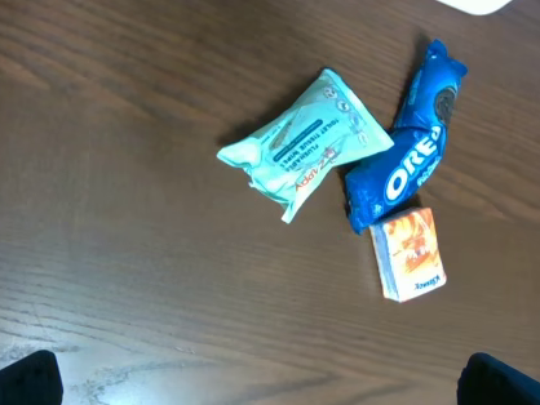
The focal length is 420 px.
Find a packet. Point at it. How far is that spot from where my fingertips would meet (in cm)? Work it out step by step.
Where the fingertips would meet: at (253, 376), depth ≈ 9.5 cm
Packet: at (327, 132), depth ≈ 31.9 cm
Forward = object depth - fingertip depth = 31.9 - 9.5 = 22.4 cm
Right of the fingertips ≈ 5.4 cm
Down from the fingertips ≈ -10.7 cm
Straight-line distance = sqrt(forward^2 + right^2 + down^2) = sqrt(22.4^2 + 5.4^2 + (-10.7)^2) = 25.4 cm
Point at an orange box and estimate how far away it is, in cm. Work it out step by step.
Location: (411, 267)
Edges: (399, 214), (417, 295)
Size in the image = sqrt((417 - 399)^2 + (295 - 214)^2) = 83 px
True size ≈ 7.3 cm
Depth = focal length * true size / size in the image = 420 * 7.3 / 83 = 36.9 cm
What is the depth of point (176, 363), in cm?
33.7
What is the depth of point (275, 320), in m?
0.360
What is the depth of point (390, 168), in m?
0.352
